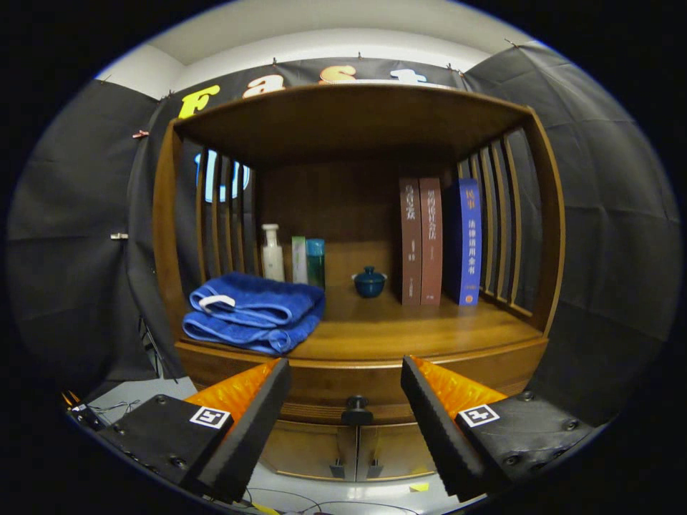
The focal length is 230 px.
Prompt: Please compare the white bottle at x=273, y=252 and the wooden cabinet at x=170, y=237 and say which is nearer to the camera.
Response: The wooden cabinet.

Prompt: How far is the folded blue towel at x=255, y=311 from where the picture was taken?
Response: About 0.291 m.

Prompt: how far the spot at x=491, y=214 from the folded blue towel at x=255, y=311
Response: About 0.470 m.

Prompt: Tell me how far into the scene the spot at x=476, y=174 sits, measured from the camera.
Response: About 0.429 m.

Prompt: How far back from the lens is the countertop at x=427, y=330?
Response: About 0.306 m.

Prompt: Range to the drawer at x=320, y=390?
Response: About 0.237 m.

